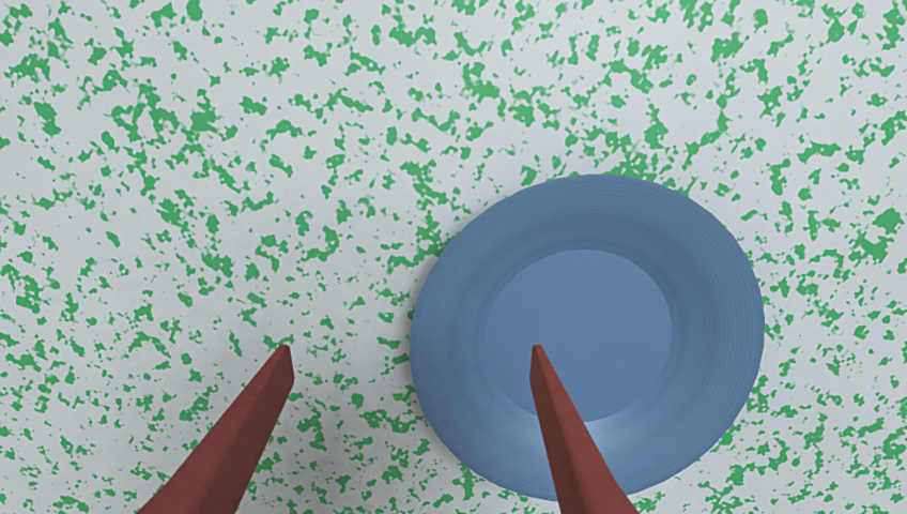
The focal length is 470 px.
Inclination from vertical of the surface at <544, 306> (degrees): 90
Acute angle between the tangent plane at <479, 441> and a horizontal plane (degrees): 21
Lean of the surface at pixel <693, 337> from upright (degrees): 62
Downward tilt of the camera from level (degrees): 76
